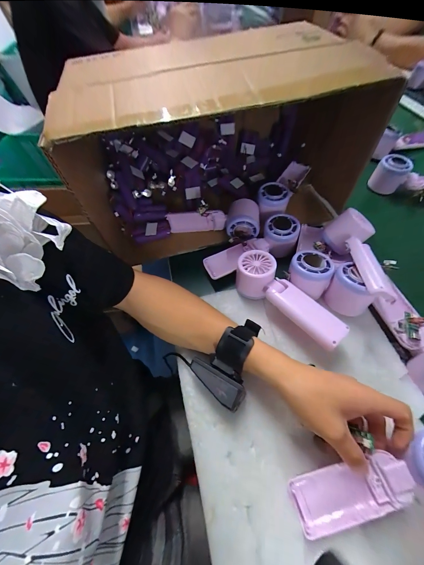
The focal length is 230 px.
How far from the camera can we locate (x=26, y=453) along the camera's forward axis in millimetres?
162

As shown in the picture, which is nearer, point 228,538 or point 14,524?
point 14,524

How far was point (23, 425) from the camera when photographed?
0.163 m

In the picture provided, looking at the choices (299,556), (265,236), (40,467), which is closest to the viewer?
(40,467)

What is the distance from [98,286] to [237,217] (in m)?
0.233

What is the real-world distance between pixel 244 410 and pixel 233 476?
0.063 metres

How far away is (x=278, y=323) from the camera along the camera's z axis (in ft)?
1.061

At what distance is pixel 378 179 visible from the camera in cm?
47.1

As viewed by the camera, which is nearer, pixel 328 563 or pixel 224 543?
pixel 328 563

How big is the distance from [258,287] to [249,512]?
0.811 ft

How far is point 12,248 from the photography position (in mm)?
195

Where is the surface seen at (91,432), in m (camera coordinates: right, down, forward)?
(-0.119, 0.148, 0.223)

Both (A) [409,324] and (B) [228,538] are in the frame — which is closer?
(B) [228,538]

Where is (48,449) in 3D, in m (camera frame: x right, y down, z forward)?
(-0.125, 0.128, 0.173)

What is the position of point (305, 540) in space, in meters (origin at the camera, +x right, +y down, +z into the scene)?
(0.085, 0.234, 0.205)

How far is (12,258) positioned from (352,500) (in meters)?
0.378

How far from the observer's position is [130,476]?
268 mm

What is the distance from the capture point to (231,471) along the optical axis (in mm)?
240

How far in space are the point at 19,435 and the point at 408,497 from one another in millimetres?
328

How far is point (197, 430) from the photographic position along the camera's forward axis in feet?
0.873

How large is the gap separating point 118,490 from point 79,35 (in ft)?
3.176

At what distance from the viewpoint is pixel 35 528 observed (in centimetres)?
15.3

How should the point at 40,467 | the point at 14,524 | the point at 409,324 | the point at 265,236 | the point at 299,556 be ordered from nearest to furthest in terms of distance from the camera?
1. the point at 14,524
2. the point at 40,467
3. the point at 299,556
4. the point at 409,324
5. the point at 265,236
